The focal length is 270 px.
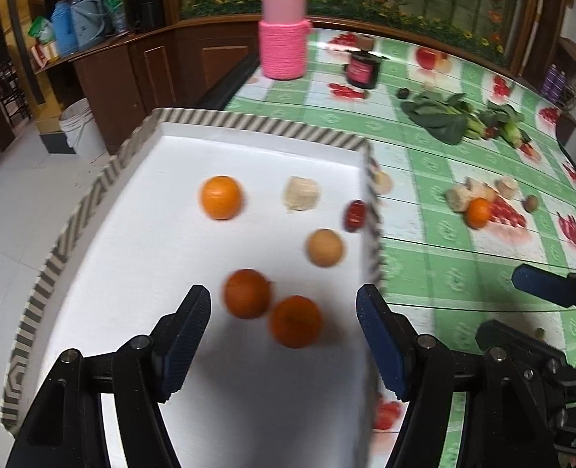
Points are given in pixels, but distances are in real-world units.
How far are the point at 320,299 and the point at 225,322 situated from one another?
6.6cm

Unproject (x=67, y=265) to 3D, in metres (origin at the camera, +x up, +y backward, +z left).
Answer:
(-0.027, -0.147, 0.165)

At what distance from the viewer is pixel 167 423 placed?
0.392ft

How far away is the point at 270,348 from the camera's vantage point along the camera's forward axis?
0.513ft

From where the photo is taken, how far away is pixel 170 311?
0.529ft

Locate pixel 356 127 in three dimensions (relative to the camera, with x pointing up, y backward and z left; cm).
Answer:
(13.4, -30.8, -8.7)

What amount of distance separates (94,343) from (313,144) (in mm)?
253

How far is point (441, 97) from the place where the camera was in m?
0.339

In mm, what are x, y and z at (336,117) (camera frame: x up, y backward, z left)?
(151, -319, -63)

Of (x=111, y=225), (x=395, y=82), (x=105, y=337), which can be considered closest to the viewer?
(x=105, y=337)

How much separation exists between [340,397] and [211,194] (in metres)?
0.164

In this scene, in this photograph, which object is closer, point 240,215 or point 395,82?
point 240,215

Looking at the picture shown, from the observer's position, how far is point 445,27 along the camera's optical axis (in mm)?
823

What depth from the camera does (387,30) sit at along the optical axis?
0.846 m

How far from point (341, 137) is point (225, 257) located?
153 millimetres

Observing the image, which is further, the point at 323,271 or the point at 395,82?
the point at 395,82

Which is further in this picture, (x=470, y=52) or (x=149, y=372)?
(x=470, y=52)

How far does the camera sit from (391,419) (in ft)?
0.433

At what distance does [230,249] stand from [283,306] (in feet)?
0.219

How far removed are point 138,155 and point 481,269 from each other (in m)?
0.345

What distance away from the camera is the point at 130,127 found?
1.232m

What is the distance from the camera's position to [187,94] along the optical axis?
1.240 metres

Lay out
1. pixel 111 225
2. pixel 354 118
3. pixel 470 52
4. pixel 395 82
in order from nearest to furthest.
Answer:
pixel 111 225, pixel 354 118, pixel 395 82, pixel 470 52
